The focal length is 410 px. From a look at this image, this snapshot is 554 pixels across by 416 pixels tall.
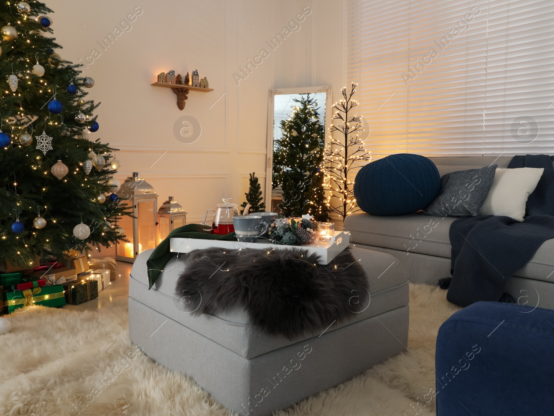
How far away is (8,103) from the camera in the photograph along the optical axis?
6.67ft

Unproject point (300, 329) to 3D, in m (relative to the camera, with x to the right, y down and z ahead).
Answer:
(0.07, 0.35, 1.18)

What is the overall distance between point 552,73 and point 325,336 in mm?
3078

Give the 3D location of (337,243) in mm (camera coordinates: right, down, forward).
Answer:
(220, 130, 1508)

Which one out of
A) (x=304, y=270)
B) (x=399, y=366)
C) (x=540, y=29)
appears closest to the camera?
(x=304, y=270)

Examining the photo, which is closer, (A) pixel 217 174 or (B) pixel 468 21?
(B) pixel 468 21

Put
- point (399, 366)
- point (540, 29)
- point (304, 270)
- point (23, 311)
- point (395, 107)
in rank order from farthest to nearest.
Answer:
point (395, 107) → point (540, 29) → point (23, 311) → point (399, 366) → point (304, 270)

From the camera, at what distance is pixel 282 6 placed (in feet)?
16.0

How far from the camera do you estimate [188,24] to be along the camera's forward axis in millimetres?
4076

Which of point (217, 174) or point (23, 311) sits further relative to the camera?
point (217, 174)

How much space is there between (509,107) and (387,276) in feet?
8.65

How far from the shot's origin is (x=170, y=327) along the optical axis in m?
1.43

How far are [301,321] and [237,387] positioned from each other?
0.84 feet

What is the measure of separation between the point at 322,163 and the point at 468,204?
6.05 feet

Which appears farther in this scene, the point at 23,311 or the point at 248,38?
the point at 248,38

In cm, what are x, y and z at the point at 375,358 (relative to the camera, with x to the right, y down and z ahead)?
(36, 55, 150)

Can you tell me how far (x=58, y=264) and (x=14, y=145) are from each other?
769mm

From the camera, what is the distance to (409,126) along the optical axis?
4045mm

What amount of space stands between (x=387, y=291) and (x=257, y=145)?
11.5ft

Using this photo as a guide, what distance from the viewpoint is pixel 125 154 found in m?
3.64

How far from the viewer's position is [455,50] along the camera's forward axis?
3.72 metres

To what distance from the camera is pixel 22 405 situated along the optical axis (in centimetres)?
122

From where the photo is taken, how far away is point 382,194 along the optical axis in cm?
292
